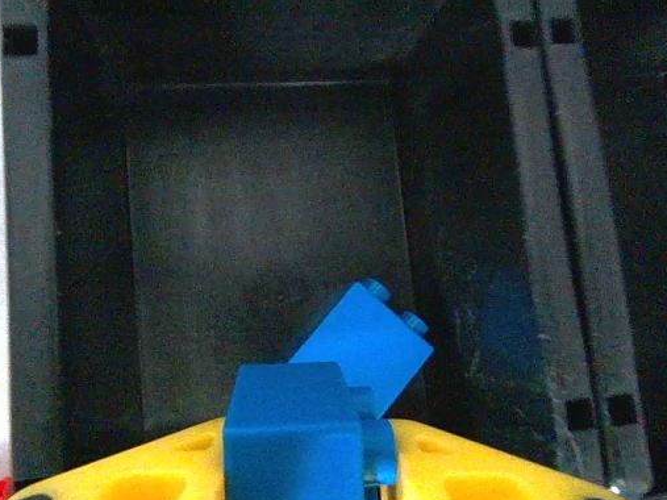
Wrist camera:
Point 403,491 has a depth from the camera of 2.9 inches.
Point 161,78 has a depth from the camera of 7.0 inches.
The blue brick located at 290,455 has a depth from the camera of 2.8 inches.
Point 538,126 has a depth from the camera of 4.8 inches.
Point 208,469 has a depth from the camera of 2.7 inches.
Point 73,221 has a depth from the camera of 4.4 inches.
